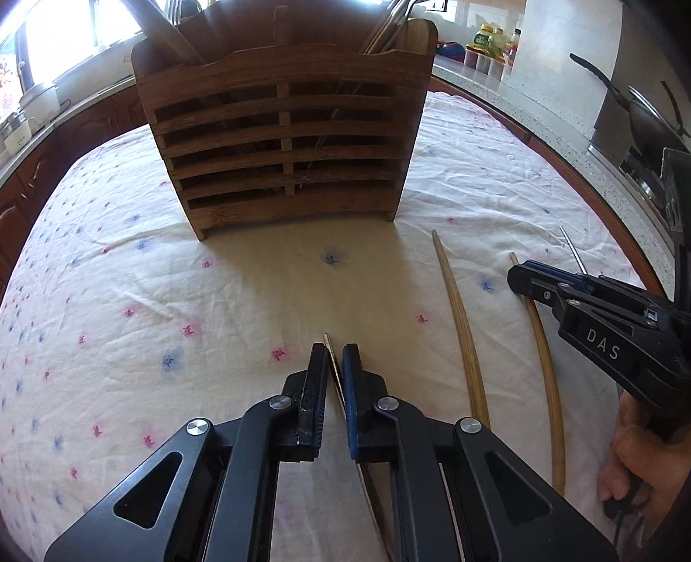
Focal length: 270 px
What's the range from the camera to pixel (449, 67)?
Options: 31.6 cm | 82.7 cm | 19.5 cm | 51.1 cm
51.1 cm
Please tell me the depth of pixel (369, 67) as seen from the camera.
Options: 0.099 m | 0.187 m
0.099 m
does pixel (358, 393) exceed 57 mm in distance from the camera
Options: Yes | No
Yes
